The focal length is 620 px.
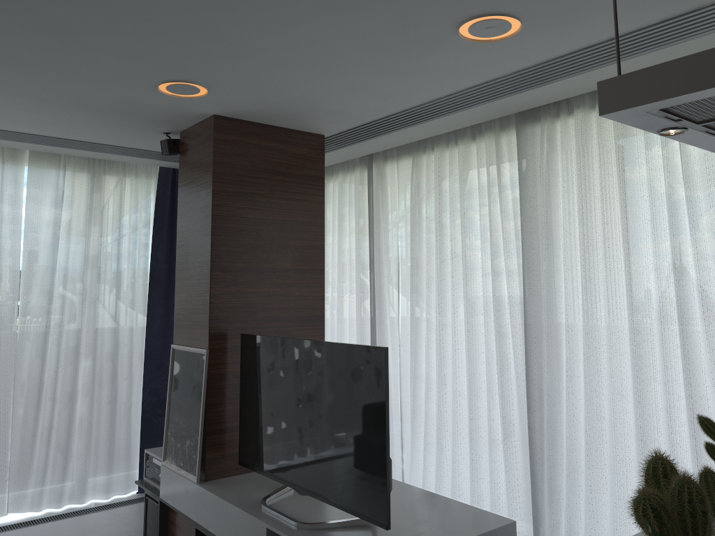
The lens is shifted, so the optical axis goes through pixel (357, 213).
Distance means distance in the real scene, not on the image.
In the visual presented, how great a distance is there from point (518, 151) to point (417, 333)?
4.70 ft

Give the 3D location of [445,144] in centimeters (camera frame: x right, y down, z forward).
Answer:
(60, -47, 422)

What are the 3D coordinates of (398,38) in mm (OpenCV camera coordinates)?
(169, -723, 2546)

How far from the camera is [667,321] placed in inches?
115

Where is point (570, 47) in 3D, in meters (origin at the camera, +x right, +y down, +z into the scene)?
(0.91, -0.71, 2.65)

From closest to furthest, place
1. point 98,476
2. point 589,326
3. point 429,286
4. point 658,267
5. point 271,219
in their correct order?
point 658,267 → point 589,326 → point 271,219 → point 429,286 → point 98,476

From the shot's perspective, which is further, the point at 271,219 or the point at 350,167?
the point at 350,167

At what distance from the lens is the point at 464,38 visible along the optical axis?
2.54m

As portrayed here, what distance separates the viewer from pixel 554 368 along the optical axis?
133 inches

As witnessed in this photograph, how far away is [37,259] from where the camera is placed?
14.7 feet

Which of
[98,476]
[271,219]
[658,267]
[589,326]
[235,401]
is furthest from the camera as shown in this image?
[98,476]

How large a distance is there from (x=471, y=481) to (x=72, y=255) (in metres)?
3.26

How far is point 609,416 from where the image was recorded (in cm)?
311

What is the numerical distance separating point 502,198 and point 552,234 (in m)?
0.43

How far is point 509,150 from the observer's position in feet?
12.4

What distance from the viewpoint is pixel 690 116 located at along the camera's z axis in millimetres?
1066

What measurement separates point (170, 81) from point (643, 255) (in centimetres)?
250

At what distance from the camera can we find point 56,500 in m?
4.36

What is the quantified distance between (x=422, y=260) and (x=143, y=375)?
93.8 inches

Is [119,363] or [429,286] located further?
[119,363]

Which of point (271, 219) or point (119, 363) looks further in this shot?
point (119, 363)

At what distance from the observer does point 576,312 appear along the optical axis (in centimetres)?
334

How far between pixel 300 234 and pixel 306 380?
1175 millimetres
